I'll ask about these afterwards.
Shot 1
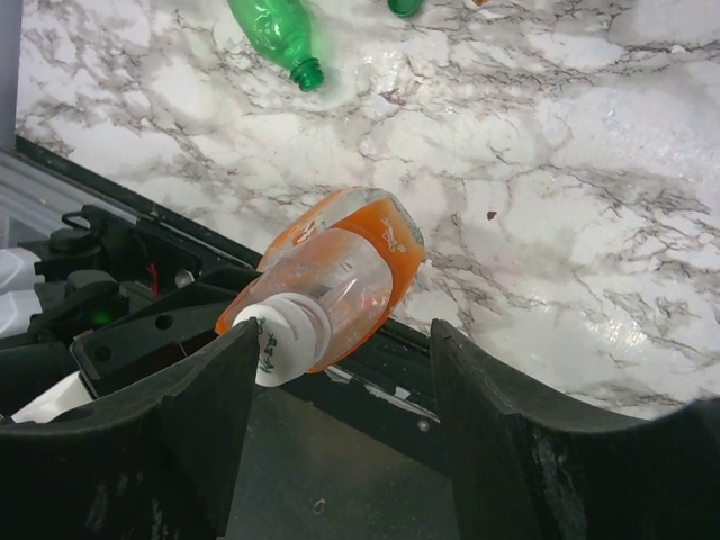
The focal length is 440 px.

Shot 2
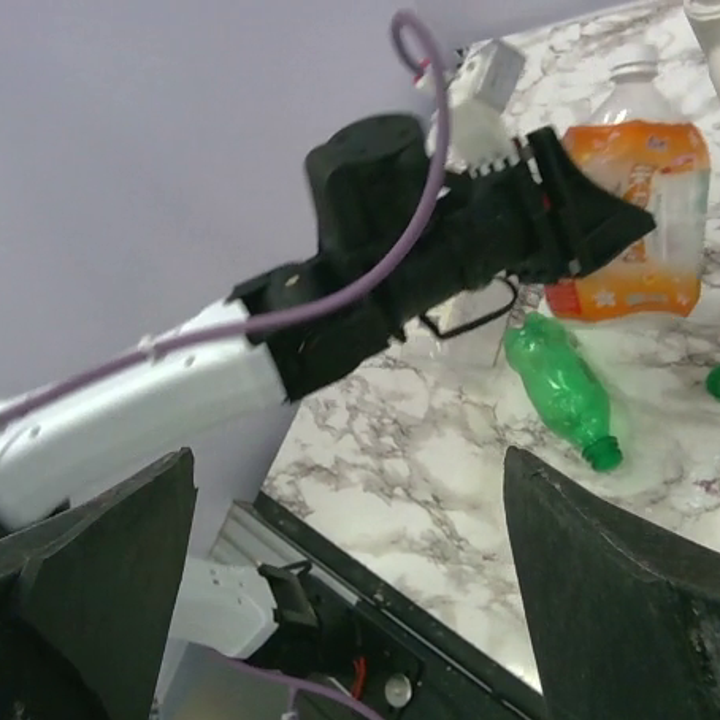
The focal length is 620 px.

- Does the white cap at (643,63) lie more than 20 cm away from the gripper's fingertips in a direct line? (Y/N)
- Y
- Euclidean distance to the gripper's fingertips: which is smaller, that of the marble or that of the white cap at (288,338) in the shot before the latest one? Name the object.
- the white cap
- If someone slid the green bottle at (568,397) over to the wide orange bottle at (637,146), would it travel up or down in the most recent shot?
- up
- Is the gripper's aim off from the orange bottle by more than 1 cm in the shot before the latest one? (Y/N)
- Y
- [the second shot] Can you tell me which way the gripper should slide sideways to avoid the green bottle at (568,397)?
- left
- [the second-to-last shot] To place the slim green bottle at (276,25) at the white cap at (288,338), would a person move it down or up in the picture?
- down
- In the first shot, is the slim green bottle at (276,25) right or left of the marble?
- left
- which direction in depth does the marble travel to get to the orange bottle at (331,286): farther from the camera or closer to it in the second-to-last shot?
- closer
